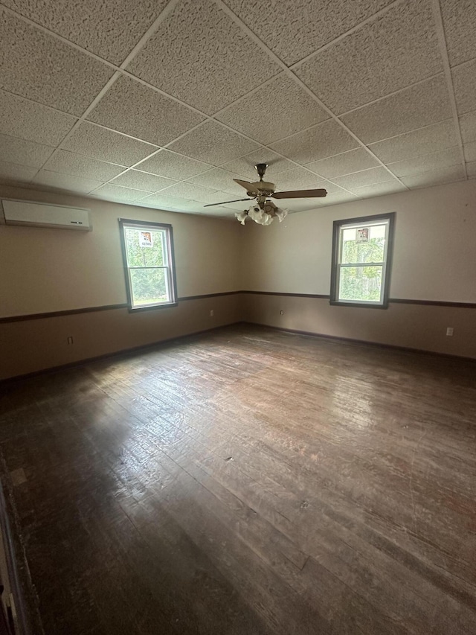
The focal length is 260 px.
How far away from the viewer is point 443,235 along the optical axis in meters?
3.74

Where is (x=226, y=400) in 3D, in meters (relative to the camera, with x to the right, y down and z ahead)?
(-0.13, 0.93, 2.85)

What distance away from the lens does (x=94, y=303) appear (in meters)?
4.12

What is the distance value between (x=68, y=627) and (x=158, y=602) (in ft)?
1.19

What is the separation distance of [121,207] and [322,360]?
412 centimetres

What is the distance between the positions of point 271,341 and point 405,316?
2.31 metres

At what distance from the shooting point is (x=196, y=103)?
169 cm

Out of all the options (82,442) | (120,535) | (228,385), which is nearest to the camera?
(120,535)

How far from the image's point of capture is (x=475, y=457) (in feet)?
6.33

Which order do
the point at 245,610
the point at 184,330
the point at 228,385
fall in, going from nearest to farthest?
the point at 245,610, the point at 228,385, the point at 184,330

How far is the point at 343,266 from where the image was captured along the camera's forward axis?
4.80 metres

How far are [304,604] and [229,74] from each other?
8.75ft

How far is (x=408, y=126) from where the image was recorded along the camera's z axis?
2.05 metres

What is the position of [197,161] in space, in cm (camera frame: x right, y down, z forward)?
(-42, -161, 263)

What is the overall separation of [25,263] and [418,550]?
15.6ft

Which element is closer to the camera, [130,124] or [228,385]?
[130,124]

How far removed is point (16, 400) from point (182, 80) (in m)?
3.60

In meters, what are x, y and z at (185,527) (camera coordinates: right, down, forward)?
(-0.30, 1.20, 1.47)

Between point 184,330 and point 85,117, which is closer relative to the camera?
point 85,117

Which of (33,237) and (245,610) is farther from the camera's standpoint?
(33,237)

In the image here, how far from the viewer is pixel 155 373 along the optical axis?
3.65 m

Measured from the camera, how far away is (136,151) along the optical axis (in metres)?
2.36

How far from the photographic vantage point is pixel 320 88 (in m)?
1.57
